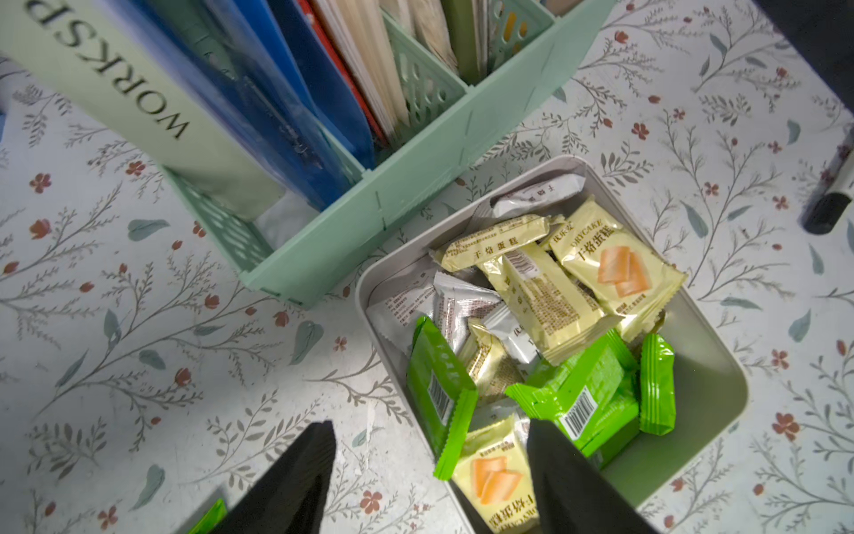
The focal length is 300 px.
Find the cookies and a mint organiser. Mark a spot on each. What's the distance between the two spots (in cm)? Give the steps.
Cookies: pixel (545, 300), depth ≈ 17.8 cm
Mint organiser: pixel (415, 185), depth ≈ 21.3 cm
Gap across the image ≈ 10.7 cm
Depth gap = 21.3 - 17.8 = 3.5 cm
Straight-line distance = √(gap across the image² + depth gap²) = √(10.7² + 3.5²) = 11.3 cm
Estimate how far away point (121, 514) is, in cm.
19.7
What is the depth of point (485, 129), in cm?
23.0
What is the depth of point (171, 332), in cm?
22.5
